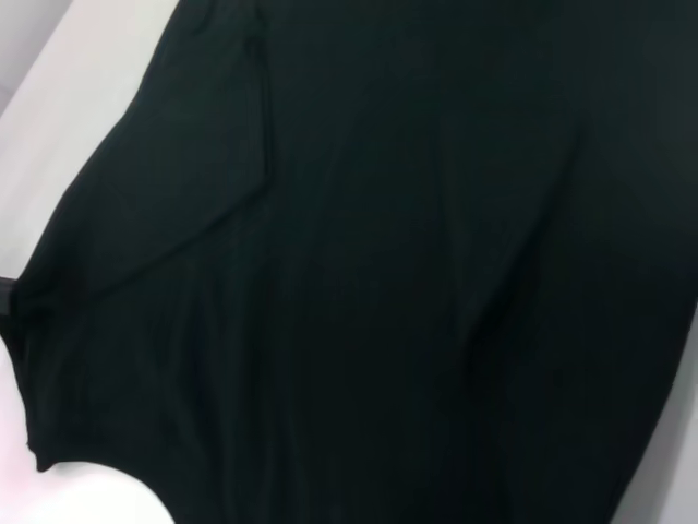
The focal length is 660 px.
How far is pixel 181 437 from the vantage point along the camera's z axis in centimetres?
34.0

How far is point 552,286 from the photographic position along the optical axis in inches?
10.07

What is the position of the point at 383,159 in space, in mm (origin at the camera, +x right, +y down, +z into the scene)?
(14, -53, 340)

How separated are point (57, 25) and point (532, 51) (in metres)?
0.688

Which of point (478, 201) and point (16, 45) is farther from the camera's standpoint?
point (16, 45)

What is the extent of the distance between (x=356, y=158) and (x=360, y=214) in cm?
3.8

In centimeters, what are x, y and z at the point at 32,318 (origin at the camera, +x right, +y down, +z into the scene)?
(-23.0, 3.9, 47.5)

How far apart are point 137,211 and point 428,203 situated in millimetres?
237

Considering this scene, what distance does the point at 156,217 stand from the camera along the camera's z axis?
44.0 centimetres

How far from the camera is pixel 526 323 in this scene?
0.257 meters

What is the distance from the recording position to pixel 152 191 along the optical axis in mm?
458

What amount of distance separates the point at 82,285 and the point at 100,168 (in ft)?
0.313

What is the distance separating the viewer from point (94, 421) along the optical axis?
394mm

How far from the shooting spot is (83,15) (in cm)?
70.6

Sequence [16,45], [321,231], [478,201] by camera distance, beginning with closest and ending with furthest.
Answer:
[478,201] → [321,231] → [16,45]

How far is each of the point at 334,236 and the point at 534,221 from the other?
10.7 cm

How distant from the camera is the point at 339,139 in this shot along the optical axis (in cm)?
36.6

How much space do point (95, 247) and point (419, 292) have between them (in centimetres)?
27.9

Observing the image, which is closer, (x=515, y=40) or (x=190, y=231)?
(x=515, y=40)

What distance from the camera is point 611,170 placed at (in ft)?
0.854

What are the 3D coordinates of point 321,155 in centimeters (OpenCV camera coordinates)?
(-1.9, -6.1, 37.0)

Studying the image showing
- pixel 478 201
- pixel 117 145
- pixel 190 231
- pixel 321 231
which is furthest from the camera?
pixel 117 145

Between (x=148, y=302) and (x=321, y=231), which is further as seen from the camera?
(x=148, y=302)
